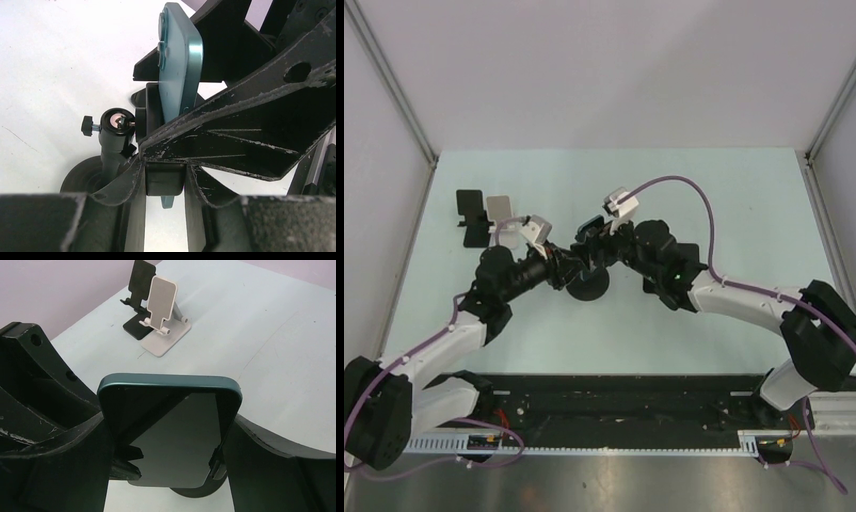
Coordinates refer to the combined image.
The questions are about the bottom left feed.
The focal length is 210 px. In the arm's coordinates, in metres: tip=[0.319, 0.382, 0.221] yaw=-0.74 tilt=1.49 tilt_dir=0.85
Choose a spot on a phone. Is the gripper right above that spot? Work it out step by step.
Phone: at (173, 433)
Going straight down, the gripper lands at: (197, 471)
Error right in the image ≈ 0.007 m (as if seen from straight overhead; perspective puts the point's pixel left of the landing spot)
Error up in the image ≈ -0.027 m (as if seen from straight overhead; perspective puts the point's pixel above the landing spot)
Image right, in the arm's axes = (cos(yaw), sin(yaw)) = (cos(-0.74), sin(-0.74)) = (0.738, -0.674)
Image up, in the arm's axes = (-sin(yaw), cos(yaw)) = (0.674, 0.738)
Move = error right × image right + error up × image up = 0.007 × (0.738, -0.674) + (-0.027) × (0.674, 0.738) = (-0.013, -0.025) m
Goal = tip + move = (0.319, 0.382) + (-0.013, -0.025) = (0.306, 0.357) m
Length of the move = √((-0.013)² + (-0.025)²) = 0.028 m
Lined up (within 0.02 m)? 0.028 ≥ 0.02, so no
